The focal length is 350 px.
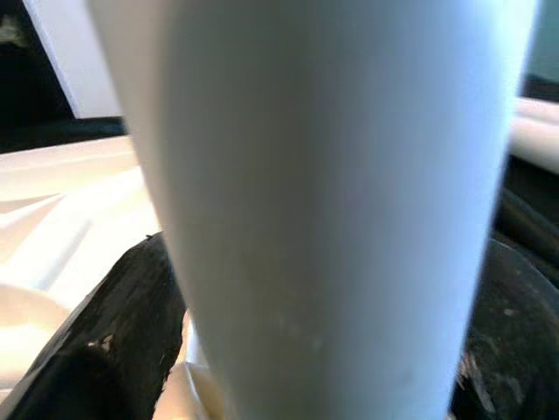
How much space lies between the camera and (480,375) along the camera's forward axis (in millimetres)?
61

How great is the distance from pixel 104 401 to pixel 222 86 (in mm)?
55

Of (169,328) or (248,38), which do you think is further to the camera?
(169,328)

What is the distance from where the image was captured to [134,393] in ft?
0.209

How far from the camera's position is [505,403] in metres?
0.057

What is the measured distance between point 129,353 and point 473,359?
0.201 feet

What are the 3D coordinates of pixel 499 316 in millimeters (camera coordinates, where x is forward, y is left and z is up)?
(62, -39, -20)

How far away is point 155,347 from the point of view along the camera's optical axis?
0.069 meters

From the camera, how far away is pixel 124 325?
0.062 metres

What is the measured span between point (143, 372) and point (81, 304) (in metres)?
0.017

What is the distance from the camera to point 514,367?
0.190ft

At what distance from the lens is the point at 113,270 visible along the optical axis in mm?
68

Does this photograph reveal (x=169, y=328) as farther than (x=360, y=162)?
Yes

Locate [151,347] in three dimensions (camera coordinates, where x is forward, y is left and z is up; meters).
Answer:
(0.068, 0.025, -0.028)

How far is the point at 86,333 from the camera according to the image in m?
0.059

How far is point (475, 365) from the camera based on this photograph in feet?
0.202

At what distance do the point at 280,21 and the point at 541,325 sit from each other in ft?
0.200

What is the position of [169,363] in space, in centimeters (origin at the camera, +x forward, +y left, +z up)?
(7.6, 2.4, -3.4)

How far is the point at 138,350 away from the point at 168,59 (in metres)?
0.051

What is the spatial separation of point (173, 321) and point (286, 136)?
0.048 meters
